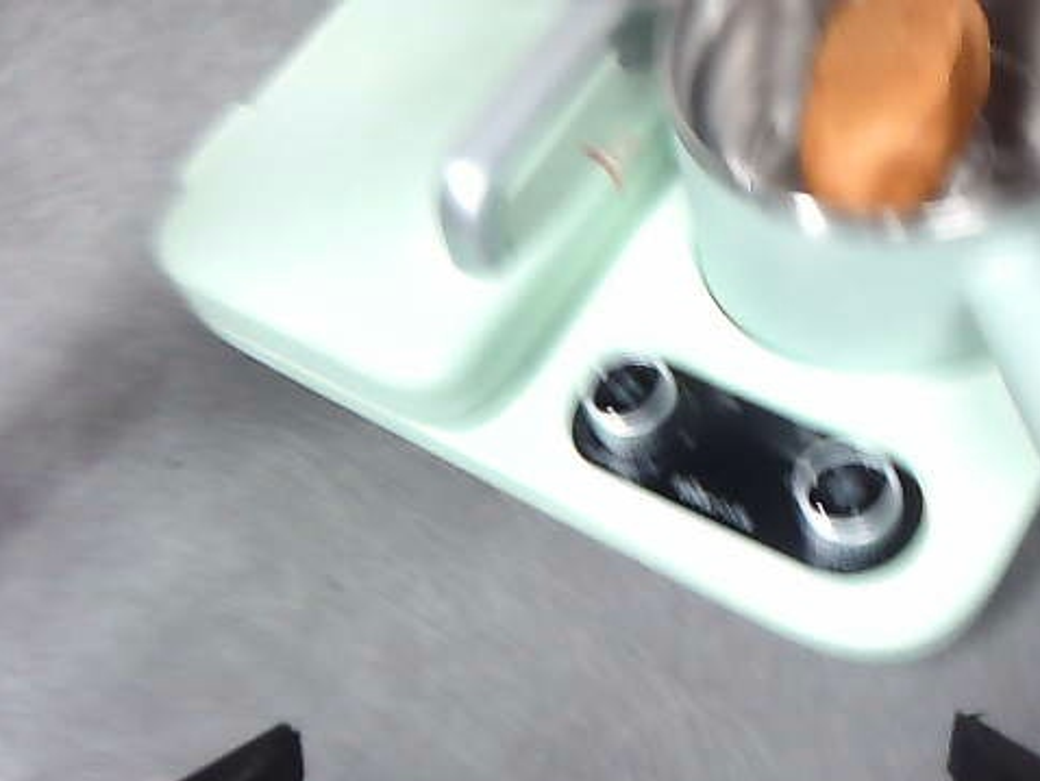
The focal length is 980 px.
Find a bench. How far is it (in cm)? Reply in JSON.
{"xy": [564, 718], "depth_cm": 37.5}
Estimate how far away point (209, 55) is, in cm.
57.6
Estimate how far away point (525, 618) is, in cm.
39.6
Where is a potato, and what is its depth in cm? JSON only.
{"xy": [895, 92], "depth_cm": 30.2}
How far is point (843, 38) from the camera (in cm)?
31.4
